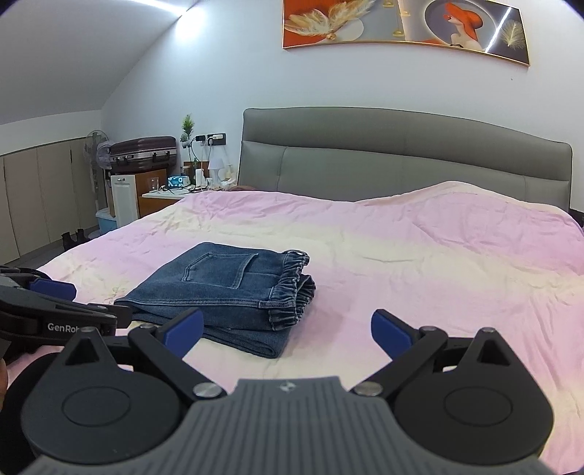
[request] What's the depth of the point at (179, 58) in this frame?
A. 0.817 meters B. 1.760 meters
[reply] B
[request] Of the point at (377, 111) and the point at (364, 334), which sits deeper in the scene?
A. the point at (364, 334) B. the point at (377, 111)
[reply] B
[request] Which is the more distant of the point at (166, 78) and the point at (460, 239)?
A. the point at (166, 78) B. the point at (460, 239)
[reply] A
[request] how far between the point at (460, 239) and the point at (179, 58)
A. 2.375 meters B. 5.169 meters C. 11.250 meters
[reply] A
